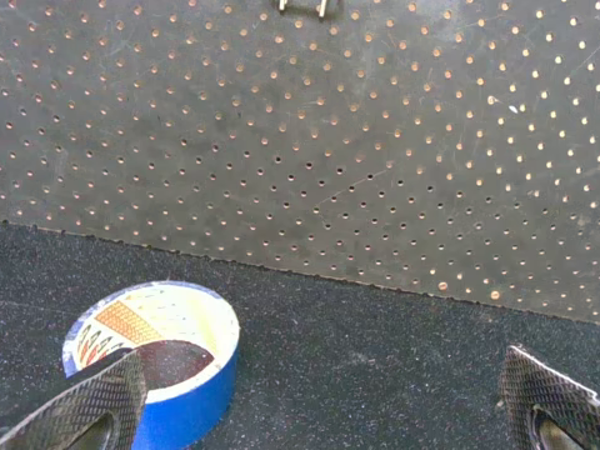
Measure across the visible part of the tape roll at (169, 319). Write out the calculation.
Real span ~ 9.4 cm
Opposite edges: (107, 296), (219, 418)
Span in the image = sqrt((219 - 107)**2 + (418 - 296)**2) = 166 px
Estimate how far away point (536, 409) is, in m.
0.08
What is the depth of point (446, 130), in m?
0.32
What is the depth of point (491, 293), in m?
0.38
